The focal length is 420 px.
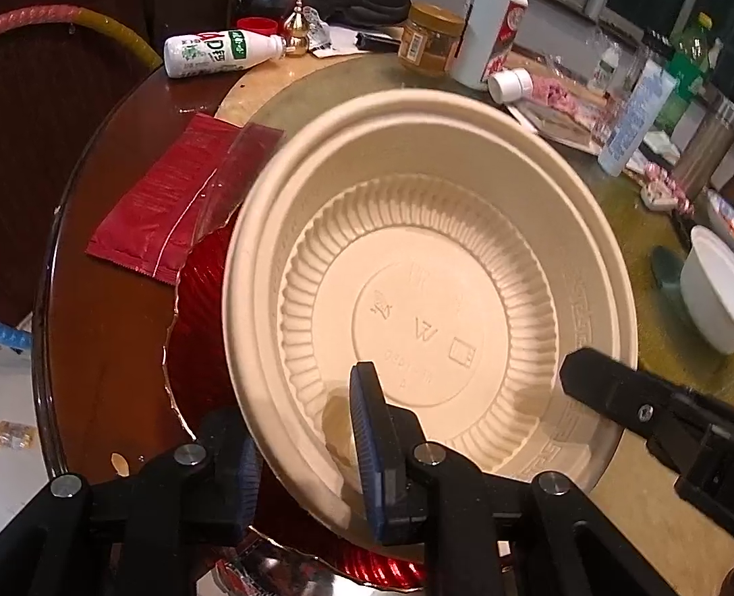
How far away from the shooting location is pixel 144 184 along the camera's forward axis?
26.3 centimetres

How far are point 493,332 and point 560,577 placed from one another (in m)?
0.117

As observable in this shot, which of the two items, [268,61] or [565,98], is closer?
[268,61]

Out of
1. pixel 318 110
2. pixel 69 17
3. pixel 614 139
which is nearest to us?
pixel 318 110

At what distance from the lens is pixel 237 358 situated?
0.283 ft

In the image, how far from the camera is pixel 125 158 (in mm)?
298

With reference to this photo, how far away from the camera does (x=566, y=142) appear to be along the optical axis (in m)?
0.467

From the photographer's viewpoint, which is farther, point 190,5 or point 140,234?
point 190,5

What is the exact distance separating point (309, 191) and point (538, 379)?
11.3cm

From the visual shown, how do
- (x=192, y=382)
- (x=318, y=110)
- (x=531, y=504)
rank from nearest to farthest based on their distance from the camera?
(x=531, y=504) → (x=192, y=382) → (x=318, y=110)

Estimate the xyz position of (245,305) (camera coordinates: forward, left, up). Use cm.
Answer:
(9.0, 2.7, -0.2)

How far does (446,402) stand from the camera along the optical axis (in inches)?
5.86

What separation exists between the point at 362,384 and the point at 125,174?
28.9cm

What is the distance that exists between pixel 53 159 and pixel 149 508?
45.29 inches

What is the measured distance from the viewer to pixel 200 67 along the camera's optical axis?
37.9 centimetres

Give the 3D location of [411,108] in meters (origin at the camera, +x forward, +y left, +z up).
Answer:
(0.127, -0.016, 0.062)

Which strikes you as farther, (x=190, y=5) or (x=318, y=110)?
(x=190, y=5)

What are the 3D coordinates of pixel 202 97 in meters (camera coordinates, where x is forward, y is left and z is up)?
(0.376, 0.169, 0.211)

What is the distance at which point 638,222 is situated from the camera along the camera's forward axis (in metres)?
0.419

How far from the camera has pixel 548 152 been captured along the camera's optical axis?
139 millimetres

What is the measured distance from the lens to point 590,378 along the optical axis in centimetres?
12.9

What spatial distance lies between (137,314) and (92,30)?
99.8 cm

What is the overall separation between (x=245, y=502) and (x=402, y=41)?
52.6 cm
